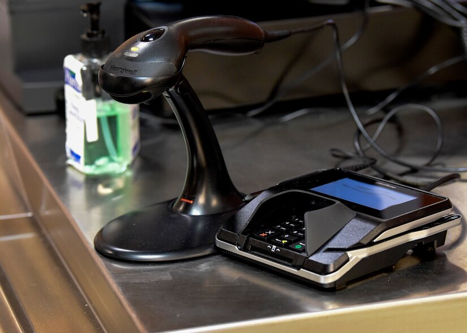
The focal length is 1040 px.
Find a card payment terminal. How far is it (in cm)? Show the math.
Pixel: (336, 226)
Endpoints: (217, 236), (460, 216)
Size in the image = sqrt((460 - 217)^2 + (236 - 216)^2) = 244 px
Real size: about 22.6 cm
Distance = focal length * real size / size in the image = 1040 * 22.6 / 244 = 96.3 cm
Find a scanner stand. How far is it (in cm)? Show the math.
Pixel: (192, 203)
Endpoints: (150, 260), (209, 121)
Size in the image = sqrt((209 - 150)^2 + (260 - 121)^2) = 151 px
Real size: about 15.1 cm
Distance = focal length * real size / size in the image = 1040 * 15.1 / 151 = 104.0 cm
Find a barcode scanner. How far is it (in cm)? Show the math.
Pixel: (205, 155)
Endpoints: (166, 260), (188, 19)
Size in the image = sqrt((188 - 166)^2 + (260 - 19)^2) = 242 px
Real size: about 23.7 cm
Distance = focal length * real size / size in the image = 1040 * 23.7 / 242 = 101.9 cm
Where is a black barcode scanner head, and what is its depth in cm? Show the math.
Pixel: (170, 54)
Endpoints: (99, 82), (255, 24)
Size in the image = sqrt((255 - 99)^2 + (82 - 24)^2) = 166 px
Real size: about 15.6 cm
Distance = focal length * real size / size in the image = 1040 * 15.6 / 166 = 97.7 cm
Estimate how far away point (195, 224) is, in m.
1.031
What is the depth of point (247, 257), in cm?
96.5
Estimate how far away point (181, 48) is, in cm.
98.8
